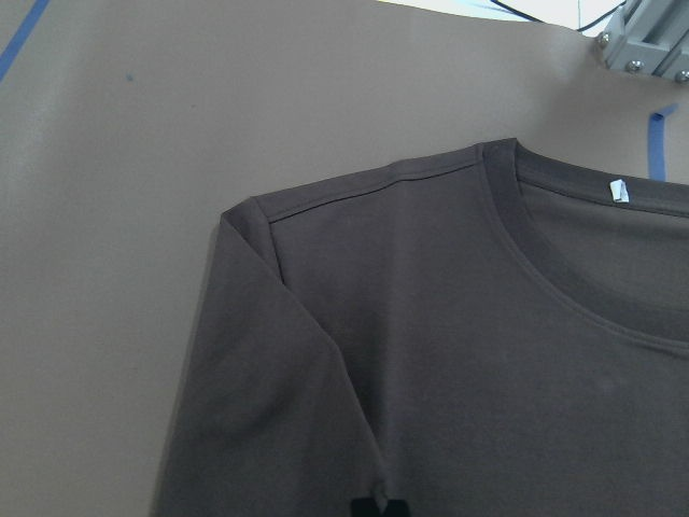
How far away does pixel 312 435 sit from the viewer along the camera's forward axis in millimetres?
212

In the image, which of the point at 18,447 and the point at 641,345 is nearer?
the point at 18,447

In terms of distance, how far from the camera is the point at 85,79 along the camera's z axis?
30.2 centimetres

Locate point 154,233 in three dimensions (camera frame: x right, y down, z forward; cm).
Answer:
(-10.0, -1.5, 26.4)

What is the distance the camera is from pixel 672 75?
1.036 feet

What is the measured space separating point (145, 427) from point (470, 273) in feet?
0.57

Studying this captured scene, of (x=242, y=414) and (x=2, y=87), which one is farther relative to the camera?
(x=2, y=87)

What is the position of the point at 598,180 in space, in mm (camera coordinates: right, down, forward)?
(147, -47, 292)

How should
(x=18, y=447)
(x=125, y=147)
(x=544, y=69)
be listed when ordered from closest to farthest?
1. (x=18, y=447)
2. (x=125, y=147)
3. (x=544, y=69)

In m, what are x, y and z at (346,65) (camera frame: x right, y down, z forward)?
(0.001, -0.124, 0.317)

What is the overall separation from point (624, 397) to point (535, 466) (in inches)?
2.29

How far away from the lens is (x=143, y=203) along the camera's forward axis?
27.1 cm

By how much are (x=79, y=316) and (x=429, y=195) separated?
192 millimetres

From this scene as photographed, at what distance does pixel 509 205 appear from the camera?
28.1cm

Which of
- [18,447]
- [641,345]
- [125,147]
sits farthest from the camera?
[125,147]

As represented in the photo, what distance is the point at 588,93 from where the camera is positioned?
31.8 centimetres

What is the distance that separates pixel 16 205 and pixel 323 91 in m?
0.18

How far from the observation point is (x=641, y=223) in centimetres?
28.2

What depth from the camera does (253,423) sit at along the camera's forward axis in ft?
0.73

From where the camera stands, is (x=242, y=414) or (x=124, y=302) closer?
(x=242, y=414)

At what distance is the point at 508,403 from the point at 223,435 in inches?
5.23

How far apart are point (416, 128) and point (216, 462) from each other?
21.1cm

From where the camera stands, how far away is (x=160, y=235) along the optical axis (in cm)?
26.4
